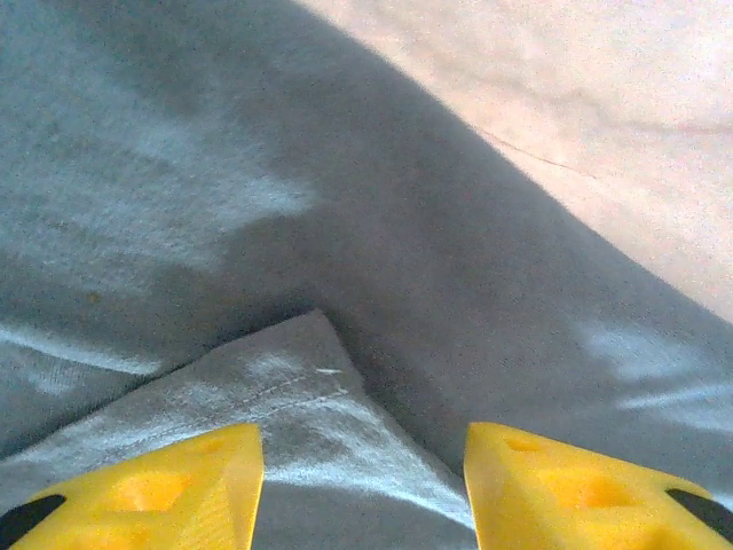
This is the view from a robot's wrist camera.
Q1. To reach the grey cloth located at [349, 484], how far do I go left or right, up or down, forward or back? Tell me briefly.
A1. About 0.4 centimeters to the left, 3.3 centimeters down and 1.7 centimeters forward.

